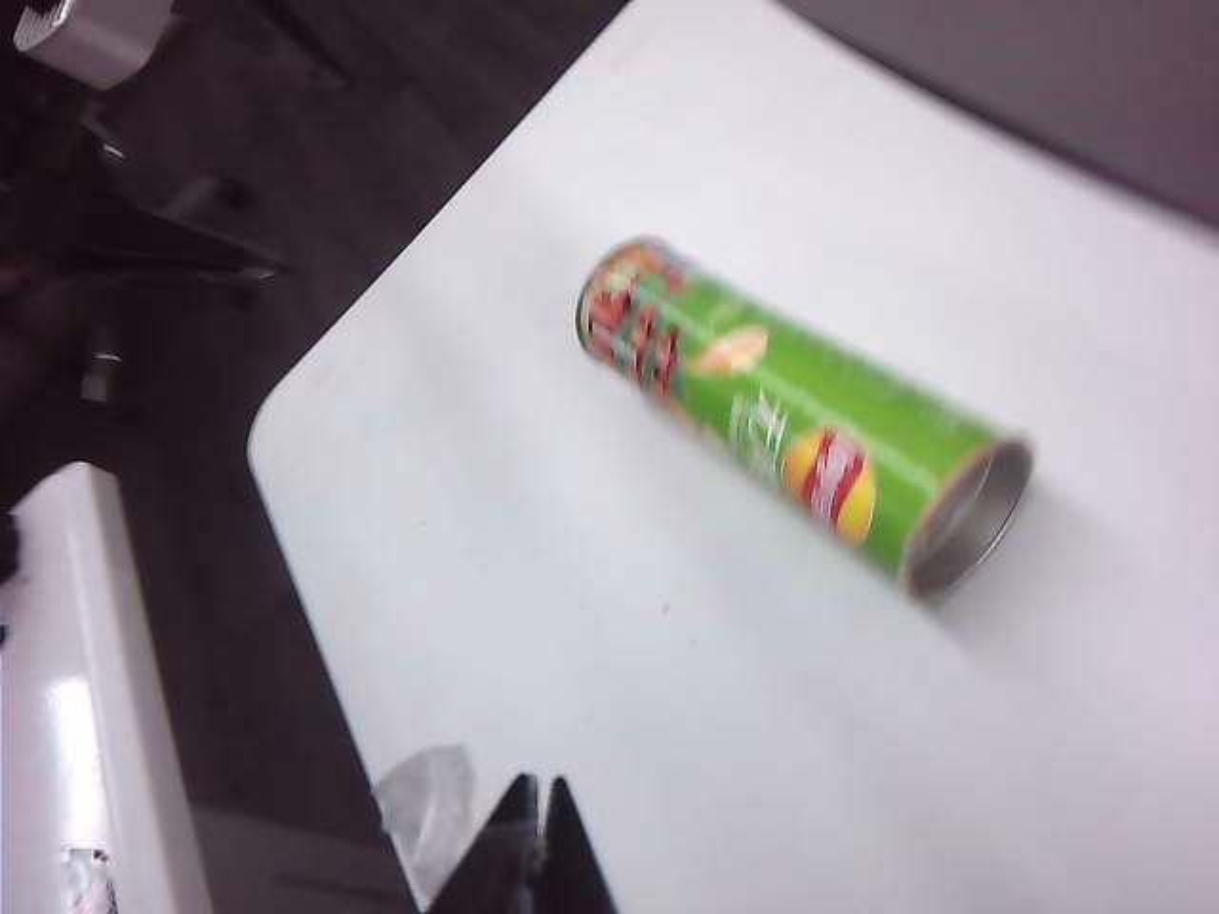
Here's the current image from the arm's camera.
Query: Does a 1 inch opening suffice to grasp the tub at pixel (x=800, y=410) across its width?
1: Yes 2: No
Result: 2
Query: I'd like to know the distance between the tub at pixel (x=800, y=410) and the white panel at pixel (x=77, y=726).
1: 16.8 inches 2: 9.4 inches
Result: 1
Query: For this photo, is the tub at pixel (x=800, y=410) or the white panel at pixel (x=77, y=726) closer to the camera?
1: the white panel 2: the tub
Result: 2
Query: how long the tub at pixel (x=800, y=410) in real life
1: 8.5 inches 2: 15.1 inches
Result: 1
